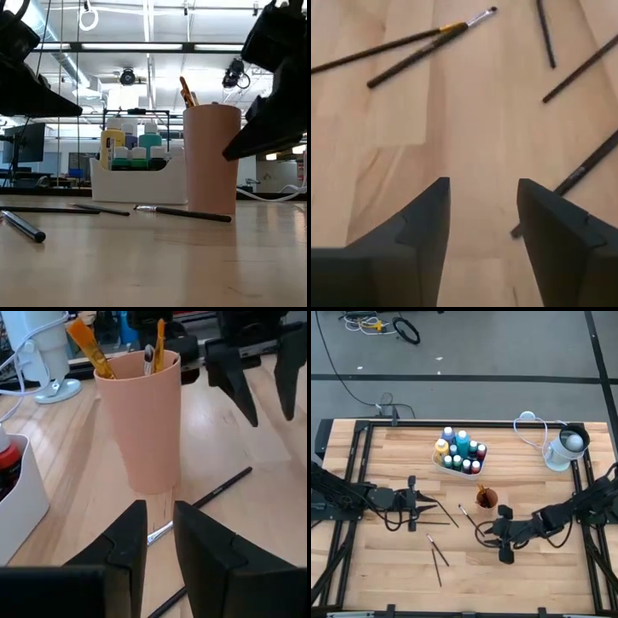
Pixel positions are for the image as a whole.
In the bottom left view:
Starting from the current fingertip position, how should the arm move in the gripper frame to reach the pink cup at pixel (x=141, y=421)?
Left: 0.6cm, then up: 1.1cm, then forward: 14.0cm.
